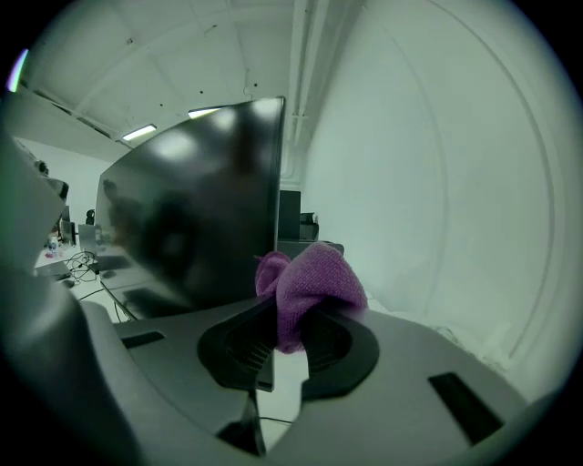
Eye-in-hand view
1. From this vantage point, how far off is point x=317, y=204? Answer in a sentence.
Point x=317, y=204 sits about 80.0 inches away.
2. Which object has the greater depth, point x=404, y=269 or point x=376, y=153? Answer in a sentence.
That would be point x=376, y=153.
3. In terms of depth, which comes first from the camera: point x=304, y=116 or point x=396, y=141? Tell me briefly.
Closer: point x=396, y=141
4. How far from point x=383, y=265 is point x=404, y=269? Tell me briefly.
Close to 5.4 inches.
